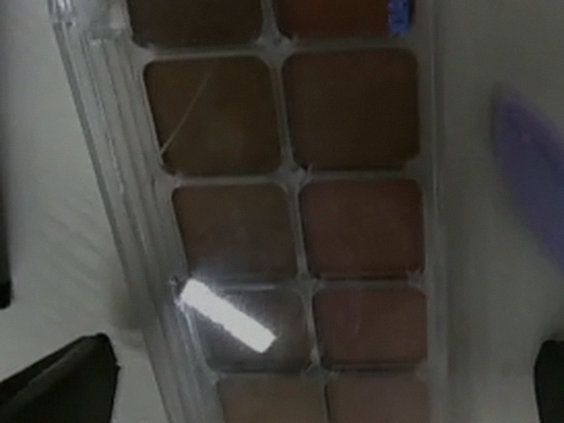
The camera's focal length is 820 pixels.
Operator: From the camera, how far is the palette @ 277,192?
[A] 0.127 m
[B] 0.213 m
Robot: A
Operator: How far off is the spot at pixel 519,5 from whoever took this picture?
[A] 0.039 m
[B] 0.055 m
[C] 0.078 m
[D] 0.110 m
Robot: D
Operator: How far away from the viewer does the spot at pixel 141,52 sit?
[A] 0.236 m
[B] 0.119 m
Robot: B
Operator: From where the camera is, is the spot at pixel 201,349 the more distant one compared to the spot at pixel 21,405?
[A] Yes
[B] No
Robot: A
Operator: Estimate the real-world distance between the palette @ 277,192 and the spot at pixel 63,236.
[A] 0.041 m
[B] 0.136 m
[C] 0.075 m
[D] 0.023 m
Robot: A
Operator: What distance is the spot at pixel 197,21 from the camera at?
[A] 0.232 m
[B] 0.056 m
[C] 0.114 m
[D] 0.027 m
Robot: C
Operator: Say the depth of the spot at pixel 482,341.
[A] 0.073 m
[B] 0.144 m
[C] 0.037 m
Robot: B
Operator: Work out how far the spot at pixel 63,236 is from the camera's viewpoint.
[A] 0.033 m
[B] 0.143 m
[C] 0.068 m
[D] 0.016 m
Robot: B
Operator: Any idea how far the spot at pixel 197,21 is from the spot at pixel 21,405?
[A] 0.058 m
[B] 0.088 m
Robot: A
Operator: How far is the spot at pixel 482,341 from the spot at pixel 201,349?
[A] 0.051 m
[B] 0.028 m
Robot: A
